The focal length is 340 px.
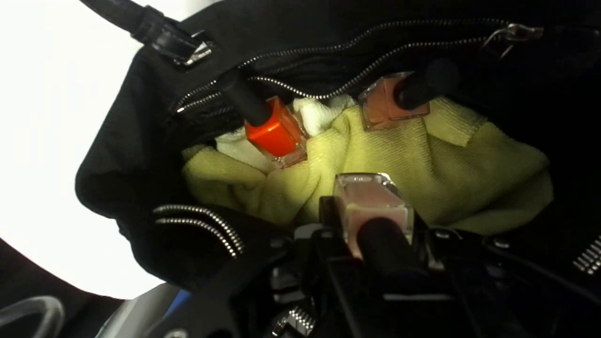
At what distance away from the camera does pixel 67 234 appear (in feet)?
1.62

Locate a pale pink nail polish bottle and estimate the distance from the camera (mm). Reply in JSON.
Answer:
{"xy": [368, 194], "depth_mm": 149}

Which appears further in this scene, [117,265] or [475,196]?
[117,265]

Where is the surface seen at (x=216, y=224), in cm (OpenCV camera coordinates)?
(-4.3, 2.7, 17.3)

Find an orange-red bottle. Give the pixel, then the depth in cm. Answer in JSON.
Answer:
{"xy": [277, 134], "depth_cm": 21.6}

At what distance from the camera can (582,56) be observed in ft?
0.51

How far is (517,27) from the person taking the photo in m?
0.16

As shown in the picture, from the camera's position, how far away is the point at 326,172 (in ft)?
0.74

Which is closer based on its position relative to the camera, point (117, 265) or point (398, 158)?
point (398, 158)

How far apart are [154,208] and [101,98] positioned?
18.2 cm

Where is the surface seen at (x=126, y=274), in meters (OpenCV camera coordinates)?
(-0.281, 0.166, 0.552)

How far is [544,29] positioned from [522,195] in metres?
0.12

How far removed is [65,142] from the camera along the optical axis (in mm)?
360

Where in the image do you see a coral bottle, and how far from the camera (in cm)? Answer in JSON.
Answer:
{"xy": [391, 103], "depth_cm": 19.7}

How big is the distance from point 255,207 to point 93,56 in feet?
0.59

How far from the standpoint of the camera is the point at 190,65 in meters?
0.18

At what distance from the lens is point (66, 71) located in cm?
29.3

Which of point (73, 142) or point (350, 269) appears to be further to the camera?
point (73, 142)

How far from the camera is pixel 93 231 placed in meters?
0.48

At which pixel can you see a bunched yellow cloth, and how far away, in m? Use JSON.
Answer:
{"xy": [389, 150], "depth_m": 0.231}

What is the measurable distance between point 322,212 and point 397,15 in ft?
0.34
